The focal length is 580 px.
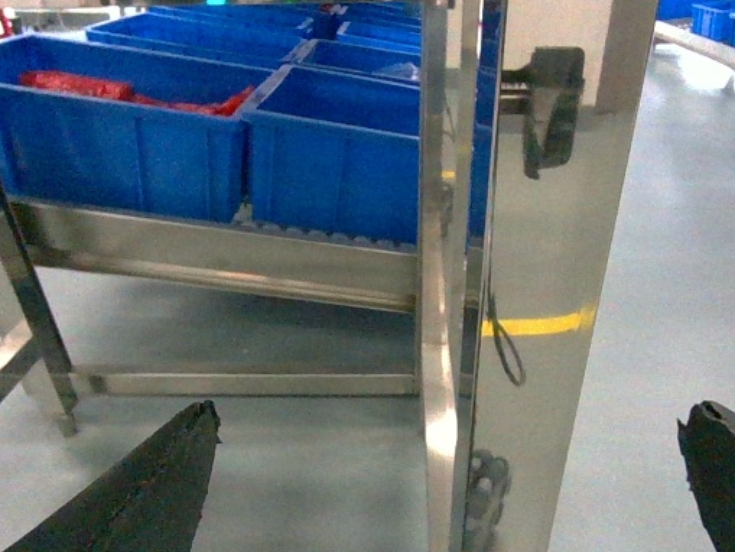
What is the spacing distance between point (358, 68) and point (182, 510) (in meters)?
1.425

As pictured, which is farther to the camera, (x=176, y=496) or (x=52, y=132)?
(x=52, y=132)

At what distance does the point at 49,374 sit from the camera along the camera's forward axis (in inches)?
33.43

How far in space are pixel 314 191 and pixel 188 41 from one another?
843 millimetres

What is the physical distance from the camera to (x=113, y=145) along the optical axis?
33.35 inches

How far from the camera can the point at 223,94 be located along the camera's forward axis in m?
1.113

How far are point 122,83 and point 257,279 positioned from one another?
0.528m

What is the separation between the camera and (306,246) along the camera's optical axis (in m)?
0.864

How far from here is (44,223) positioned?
0.863 m

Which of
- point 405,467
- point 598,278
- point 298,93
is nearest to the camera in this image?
point 598,278

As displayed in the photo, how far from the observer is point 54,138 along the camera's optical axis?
2.782ft

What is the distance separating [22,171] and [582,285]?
923 mm

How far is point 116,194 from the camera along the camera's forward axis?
888 mm

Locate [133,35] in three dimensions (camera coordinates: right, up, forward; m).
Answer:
(-0.548, 0.566, 1.385)

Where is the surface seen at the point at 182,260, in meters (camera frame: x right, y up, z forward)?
(-0.278, 0.022, 0.885)

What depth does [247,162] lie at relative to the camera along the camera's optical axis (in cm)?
88.6

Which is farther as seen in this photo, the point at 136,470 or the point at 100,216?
the point at 100,216

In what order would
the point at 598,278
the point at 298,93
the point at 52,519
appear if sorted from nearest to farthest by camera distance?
the point at 52,519
the point at 598,278
the point at 298,93

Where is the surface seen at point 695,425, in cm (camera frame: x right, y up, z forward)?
(5.5, -2.5, 9.3)

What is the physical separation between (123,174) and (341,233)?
333 mm

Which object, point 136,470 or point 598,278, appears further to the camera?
point 598,278

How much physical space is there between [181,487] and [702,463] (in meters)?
0.083

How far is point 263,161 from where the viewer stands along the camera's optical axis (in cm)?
84.7
